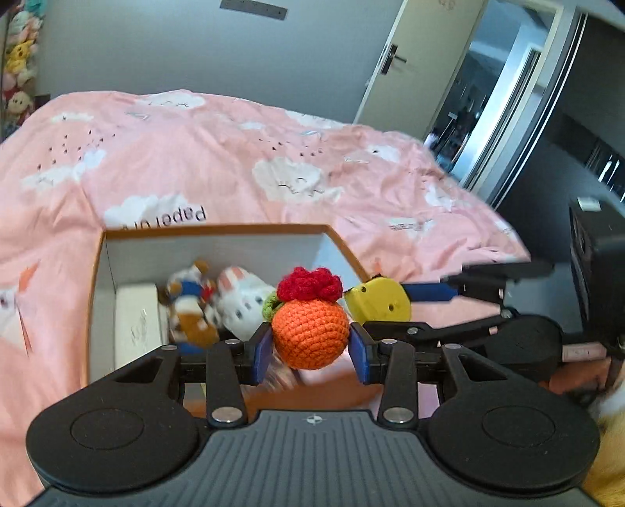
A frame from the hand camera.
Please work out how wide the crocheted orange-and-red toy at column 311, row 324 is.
3.4cm.

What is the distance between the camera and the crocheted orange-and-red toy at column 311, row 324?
12.0cm.

